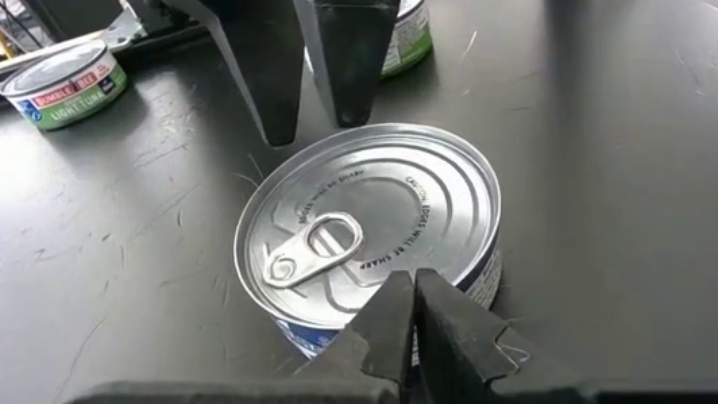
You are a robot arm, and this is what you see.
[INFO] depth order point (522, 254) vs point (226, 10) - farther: point (226, 10)
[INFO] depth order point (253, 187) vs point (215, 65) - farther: point (215, 65)
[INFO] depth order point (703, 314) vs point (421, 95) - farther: point (421, 95)
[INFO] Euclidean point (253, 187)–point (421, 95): 10 centimeters
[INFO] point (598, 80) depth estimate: 21 centimeters
